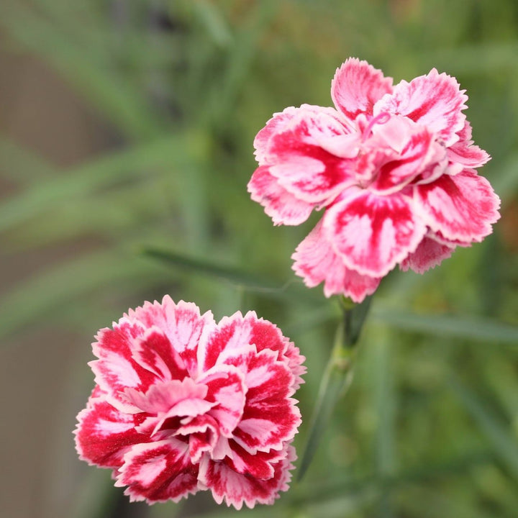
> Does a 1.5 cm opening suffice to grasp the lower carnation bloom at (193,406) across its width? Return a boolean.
false
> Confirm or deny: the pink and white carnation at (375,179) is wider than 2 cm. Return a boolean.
true
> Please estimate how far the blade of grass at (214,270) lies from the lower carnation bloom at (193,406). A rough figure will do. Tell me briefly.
Just about 6 cm.
